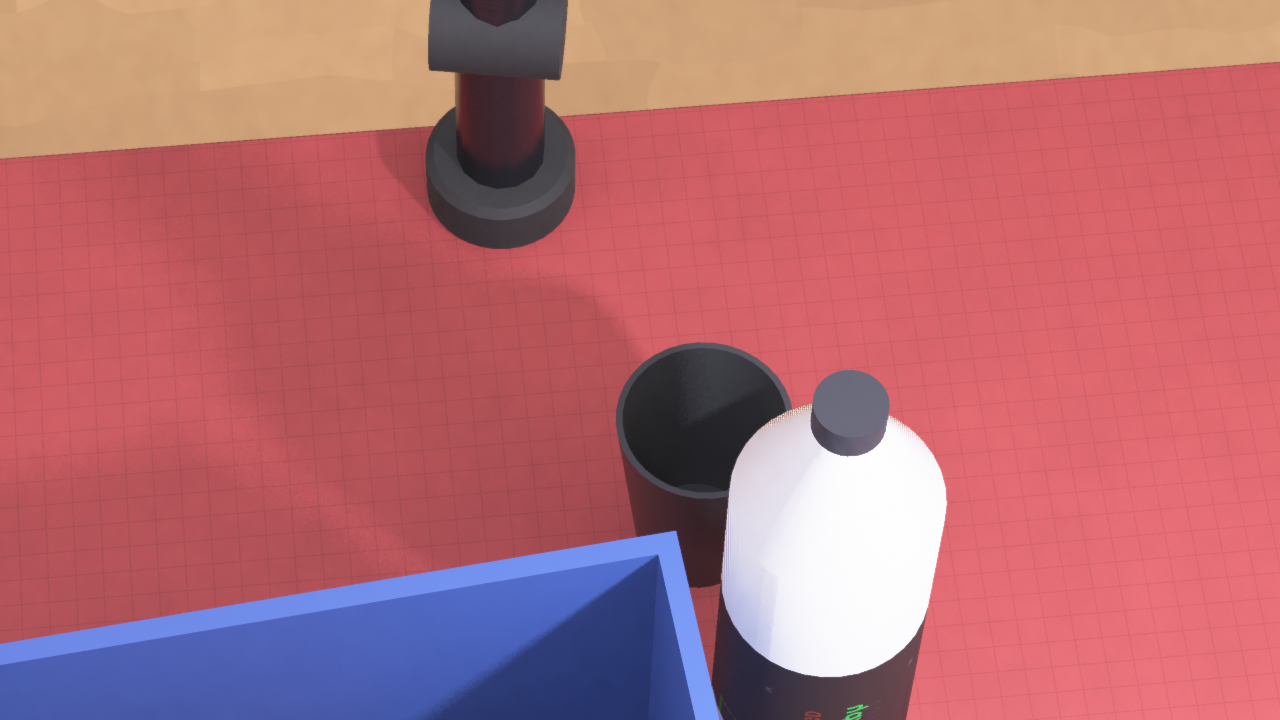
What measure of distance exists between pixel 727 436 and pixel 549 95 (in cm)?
110.8

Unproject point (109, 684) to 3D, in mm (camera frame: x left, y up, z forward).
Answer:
(215, -132, 1658)

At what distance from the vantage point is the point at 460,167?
6.432 feet

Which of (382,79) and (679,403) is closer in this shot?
(679,403)

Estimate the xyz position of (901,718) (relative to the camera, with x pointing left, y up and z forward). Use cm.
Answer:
(-11.5, -15.7, 179.2)

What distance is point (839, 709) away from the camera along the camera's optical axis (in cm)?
173.0

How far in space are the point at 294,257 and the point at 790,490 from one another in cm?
43.5

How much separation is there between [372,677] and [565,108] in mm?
1291

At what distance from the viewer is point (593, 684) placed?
5.744 ft

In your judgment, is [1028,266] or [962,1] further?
[962,1]

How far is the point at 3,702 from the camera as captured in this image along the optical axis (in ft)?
5.422

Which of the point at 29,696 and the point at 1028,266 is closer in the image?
the point at 29,696

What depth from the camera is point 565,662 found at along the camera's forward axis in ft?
5.663

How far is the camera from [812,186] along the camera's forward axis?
6.566 feet

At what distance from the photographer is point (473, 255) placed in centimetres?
197.7

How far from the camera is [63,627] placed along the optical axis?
6.150ft

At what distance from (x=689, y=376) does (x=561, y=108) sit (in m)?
1.128

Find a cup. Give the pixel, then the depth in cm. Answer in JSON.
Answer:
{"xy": [692, 443], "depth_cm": 188.7}
